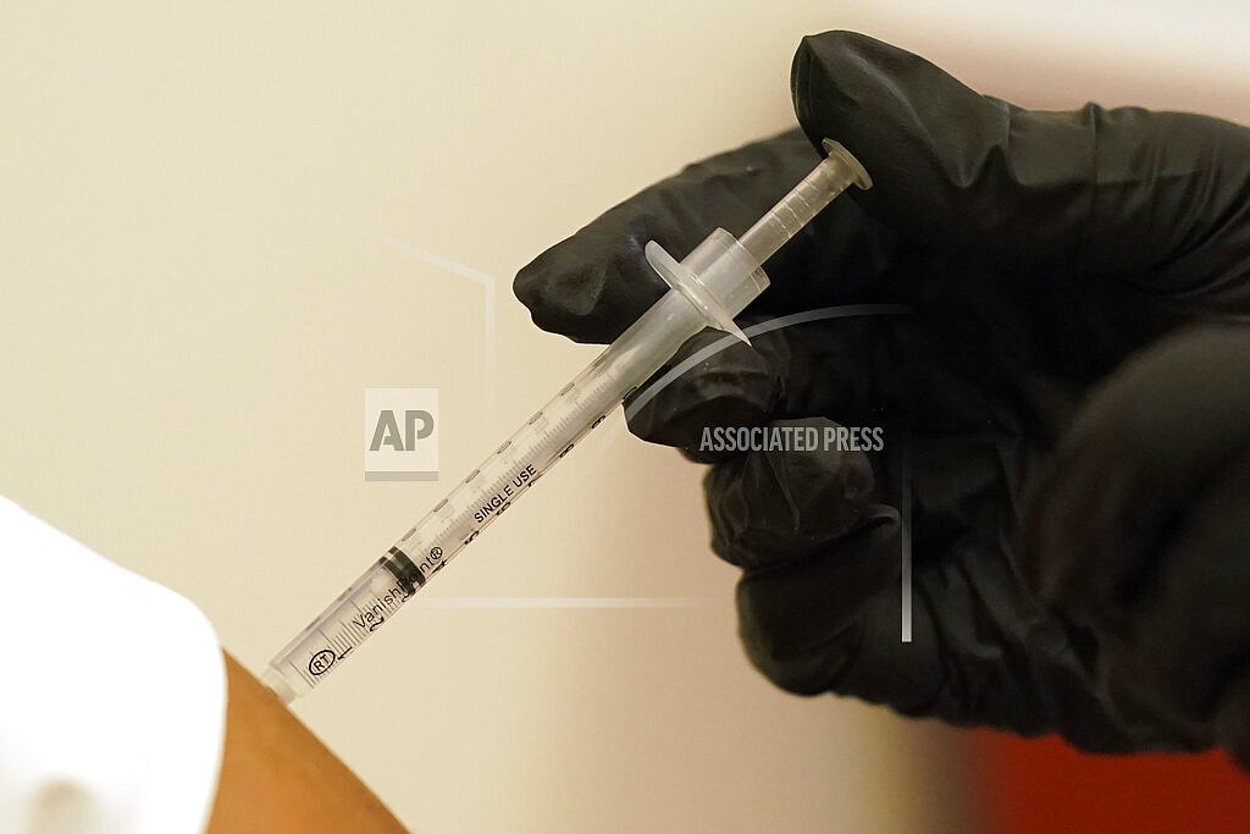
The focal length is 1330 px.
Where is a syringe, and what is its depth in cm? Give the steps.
Location: (567, 419)
Opposite edges: (276, 689), (851, 159)
Size in pixels = √((851 - 276)² + (689 - 159)²) = 782 px
Actual size ≈ 10.8 cm
Distance = focal length · actual size / size in pixels = 1330 · 10.8 / 782 = 18.4 cm
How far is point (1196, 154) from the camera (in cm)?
18.0
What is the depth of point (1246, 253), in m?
0.183
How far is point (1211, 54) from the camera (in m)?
0.225
